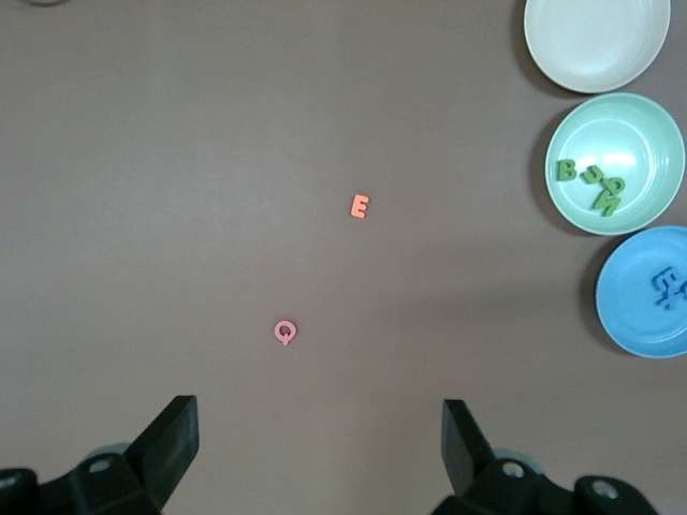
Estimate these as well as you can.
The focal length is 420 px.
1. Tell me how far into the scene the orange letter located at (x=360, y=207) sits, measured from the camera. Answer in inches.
About 24.3 inches from the camera.
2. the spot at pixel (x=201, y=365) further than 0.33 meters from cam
yes
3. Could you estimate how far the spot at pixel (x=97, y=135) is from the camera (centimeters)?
Roughly 61.8 centimeters from the viewpoint.
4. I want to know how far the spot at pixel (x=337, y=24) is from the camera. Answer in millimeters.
The camera is 595 millimeters from the spot at pixel (x=337, y=24).
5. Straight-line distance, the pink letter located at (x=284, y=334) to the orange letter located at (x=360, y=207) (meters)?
Somewhere around 0.226 meters.
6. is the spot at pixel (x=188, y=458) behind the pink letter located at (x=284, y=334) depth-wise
no
